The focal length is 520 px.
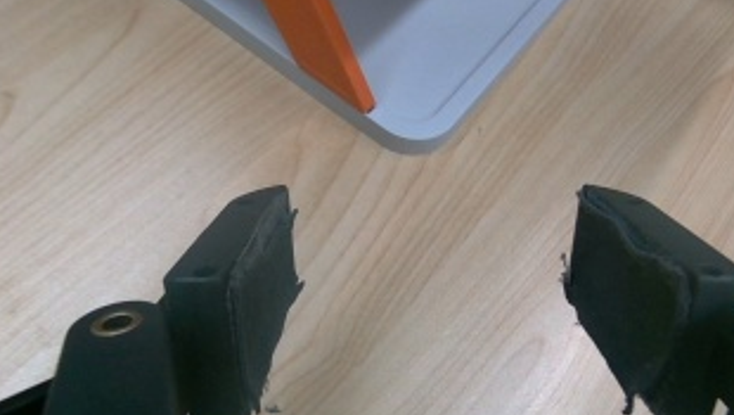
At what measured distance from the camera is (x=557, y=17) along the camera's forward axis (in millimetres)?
271

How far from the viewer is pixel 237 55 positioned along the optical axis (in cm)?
24.1

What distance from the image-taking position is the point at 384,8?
254 mm

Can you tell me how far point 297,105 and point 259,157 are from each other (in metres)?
0.03

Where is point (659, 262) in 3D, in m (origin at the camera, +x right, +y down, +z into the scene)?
(0.046, 0.008, 0.077)

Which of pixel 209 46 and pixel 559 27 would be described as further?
pixel 559 27

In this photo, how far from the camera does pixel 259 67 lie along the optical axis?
23.9 centimetres

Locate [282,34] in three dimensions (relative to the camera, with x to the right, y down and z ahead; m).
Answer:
(-0.034, -0.071, 0.219)

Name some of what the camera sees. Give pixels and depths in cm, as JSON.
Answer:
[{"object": "stand", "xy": [432, 34], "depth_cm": 24.9}]

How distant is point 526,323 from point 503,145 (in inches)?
3.22

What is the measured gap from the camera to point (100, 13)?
0.24 meters

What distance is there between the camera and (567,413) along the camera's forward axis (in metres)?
0.18

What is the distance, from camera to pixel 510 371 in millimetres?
189

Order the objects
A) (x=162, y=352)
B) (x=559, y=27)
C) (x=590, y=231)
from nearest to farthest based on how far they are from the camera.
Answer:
(x=162, y=352), (x=590, y=231), (x=559, y=27)

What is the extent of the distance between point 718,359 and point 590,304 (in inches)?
1.09

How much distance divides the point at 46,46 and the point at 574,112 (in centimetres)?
23.9

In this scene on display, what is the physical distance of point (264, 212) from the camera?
0.10 m

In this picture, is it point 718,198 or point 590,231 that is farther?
point 718,198
